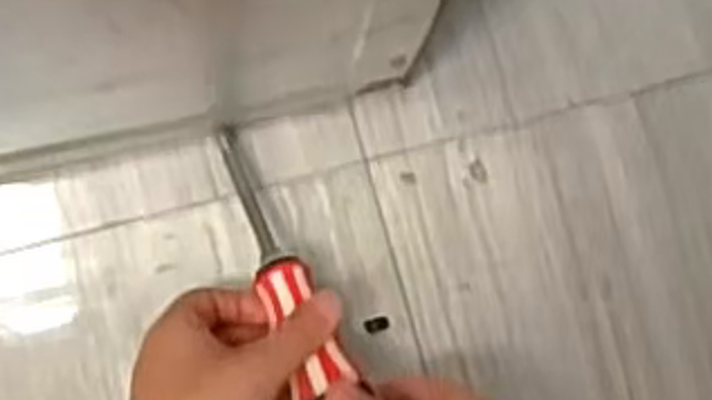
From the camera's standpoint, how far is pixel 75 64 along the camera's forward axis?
0.570 metres

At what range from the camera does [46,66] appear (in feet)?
1.853

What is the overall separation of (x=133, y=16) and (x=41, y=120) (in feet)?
0.198

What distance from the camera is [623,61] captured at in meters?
0.626

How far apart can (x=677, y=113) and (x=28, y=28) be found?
30.0 centimetres

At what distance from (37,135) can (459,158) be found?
19.1 cm

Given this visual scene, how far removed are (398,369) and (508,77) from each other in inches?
5.76

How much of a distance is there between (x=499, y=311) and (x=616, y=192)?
3.11 inches

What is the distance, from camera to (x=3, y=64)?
55.5 cm

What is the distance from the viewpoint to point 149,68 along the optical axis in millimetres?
583

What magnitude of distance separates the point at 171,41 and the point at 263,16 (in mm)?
43

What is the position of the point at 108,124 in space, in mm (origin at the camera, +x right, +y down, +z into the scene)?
(-110, -33, 583)

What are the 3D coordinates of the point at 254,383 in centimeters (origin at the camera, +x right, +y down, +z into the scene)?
(-3.7, 6.7, 47.7)

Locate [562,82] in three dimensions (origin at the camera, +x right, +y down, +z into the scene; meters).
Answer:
(0.097, -0.055, 0.622)

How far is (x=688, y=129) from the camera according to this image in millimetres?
623

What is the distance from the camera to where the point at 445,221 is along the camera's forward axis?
60.6 cm

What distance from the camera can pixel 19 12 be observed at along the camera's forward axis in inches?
21.74

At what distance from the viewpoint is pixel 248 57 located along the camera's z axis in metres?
0.593
